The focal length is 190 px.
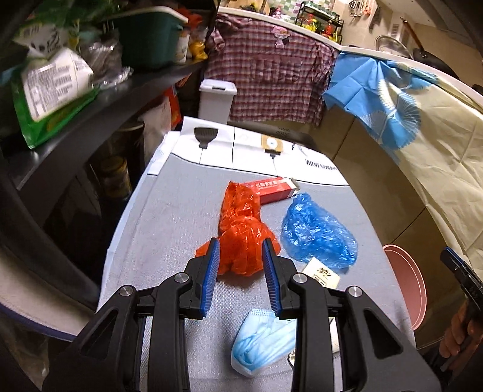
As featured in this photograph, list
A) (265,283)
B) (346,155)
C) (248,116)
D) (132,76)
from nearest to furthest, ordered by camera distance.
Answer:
(265,283) < (132,76) < (346,155) < (248,116)

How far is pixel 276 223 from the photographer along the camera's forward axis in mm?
294

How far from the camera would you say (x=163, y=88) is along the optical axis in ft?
1.10

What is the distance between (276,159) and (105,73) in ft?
1.32

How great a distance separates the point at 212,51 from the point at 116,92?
91.7cm

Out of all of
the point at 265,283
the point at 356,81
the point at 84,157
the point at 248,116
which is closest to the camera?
the point at 84,157

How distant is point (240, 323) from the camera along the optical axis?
172 millimetres

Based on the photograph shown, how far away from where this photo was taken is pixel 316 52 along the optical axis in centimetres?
82.1

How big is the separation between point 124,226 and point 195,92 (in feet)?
3.18

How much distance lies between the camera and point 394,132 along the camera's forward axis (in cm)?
47.7

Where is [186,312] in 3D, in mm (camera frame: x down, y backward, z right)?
(46, -61, -22)

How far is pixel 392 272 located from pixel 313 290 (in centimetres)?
33.5

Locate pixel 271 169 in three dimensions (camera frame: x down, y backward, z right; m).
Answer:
(-0.059, -0.401, 0.066)

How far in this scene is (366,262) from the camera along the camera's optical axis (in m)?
0.27

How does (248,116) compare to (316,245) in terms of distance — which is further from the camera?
(248,116)

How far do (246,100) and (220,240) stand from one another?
3.586 feet

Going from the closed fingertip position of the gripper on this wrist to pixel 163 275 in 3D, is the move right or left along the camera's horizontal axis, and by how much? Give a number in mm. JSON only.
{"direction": "left", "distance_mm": 90}

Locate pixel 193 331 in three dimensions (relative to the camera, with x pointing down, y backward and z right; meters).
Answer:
(0.141, -0.152, -0.050)

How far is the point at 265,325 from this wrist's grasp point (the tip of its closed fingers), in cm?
11.3

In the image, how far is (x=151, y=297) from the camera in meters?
0.07

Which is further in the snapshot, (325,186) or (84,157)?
(325,186)

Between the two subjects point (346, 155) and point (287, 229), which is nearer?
point (287, 229)

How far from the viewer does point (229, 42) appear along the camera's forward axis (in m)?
0.79

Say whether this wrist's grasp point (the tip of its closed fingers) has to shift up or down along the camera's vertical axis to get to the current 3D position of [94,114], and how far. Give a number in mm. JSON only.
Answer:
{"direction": "up", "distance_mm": 119}

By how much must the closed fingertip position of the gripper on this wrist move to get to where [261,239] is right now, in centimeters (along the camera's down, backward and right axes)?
(0.8, -5.0, 2.0)

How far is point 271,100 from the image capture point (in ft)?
3.50

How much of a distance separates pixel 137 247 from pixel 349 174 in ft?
3.13
